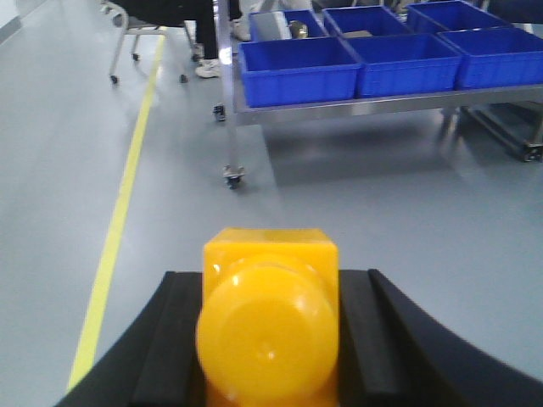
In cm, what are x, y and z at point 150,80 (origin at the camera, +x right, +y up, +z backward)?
(-87.2, 79.0, -306.0)

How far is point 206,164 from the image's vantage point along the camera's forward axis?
2.099m

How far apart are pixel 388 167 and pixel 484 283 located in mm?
747

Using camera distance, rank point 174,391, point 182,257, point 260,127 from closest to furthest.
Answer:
point 174,391 → point 182,257 → point 260,127

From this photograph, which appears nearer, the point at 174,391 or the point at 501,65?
the point at 174,391

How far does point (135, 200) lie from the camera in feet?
6.133

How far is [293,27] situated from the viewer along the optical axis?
217.6 cm

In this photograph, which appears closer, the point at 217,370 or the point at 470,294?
the point at 217,370

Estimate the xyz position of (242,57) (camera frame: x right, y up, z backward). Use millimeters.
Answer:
(-115, 541, -1716)

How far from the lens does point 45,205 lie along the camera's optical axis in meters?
1.862

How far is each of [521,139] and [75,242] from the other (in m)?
2.191

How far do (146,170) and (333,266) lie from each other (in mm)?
2070

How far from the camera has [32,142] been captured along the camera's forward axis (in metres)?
2.347

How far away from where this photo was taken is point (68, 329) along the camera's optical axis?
4.346 ft

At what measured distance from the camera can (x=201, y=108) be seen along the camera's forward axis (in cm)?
263.7

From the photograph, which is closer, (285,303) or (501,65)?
(285,303)

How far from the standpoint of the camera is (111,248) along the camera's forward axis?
1.619 metres

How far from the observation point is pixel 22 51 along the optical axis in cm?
370.8

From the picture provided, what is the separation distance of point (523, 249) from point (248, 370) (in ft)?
5.743

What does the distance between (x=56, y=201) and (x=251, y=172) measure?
0.885m

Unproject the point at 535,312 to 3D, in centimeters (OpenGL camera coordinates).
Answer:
(83.5, -38.9, -132.7)

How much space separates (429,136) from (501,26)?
60.2 centimetres

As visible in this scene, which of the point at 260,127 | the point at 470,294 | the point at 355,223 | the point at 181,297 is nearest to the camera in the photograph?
the point at 181,297
